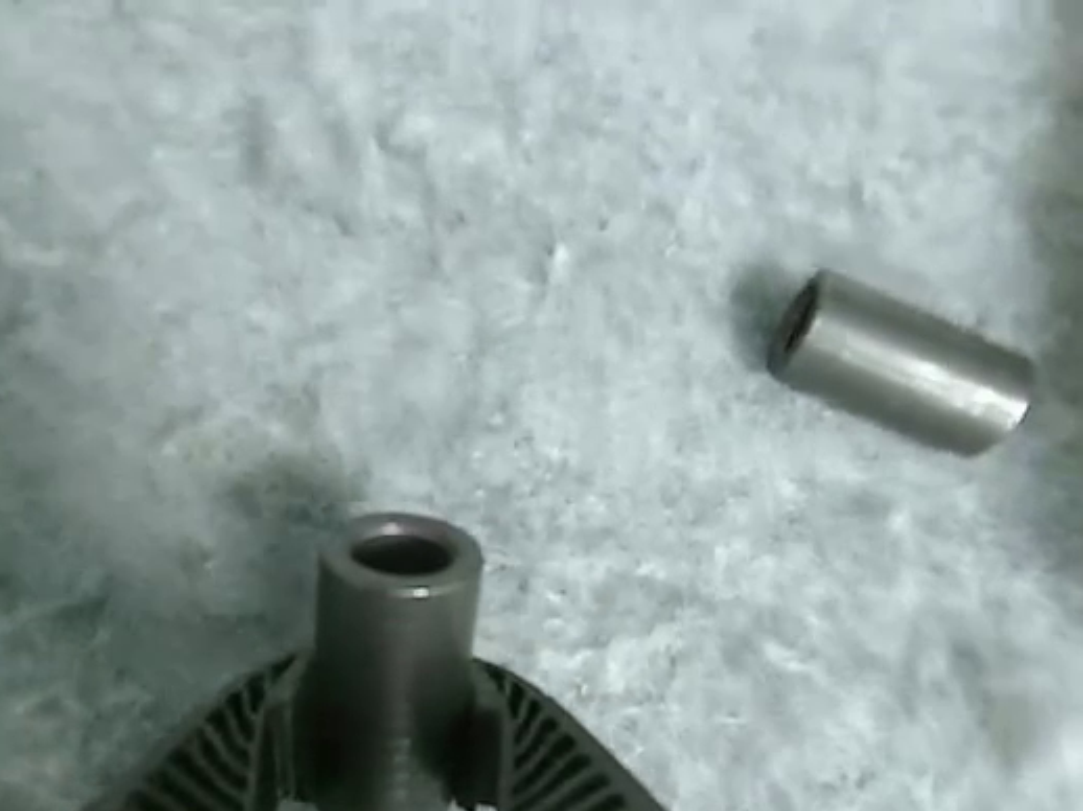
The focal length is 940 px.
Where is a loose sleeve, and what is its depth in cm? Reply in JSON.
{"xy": [900, 362], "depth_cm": 13.9}
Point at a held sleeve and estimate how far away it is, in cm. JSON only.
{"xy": [396, 669], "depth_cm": 9.8}
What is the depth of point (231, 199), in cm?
14.9
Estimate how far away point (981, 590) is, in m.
0.145
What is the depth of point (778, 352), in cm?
14.9
